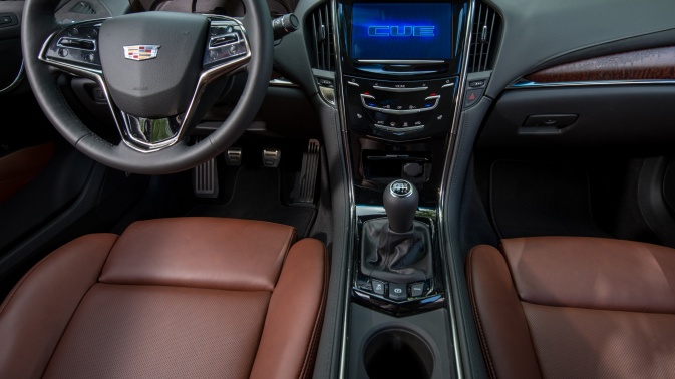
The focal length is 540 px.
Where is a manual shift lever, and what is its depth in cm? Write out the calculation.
Pixel: (397, 240)
Endpoints: (395, 299), (399, 179)
Span in pixels = √((399 − 395)² + (299 − 179)²) = 120 px
Real span ≈ 20.9 cm
Distance from the camera = focal length × real span / span in pixels = 540 × 20.9 / 120 = 94.0 cm
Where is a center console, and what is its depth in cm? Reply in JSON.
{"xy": [400, 136], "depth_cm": 103.9}
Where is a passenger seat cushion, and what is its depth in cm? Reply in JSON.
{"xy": [607, 275], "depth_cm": 88.0}
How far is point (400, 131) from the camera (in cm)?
103.7
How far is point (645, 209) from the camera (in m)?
1.342
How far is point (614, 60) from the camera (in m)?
1.059
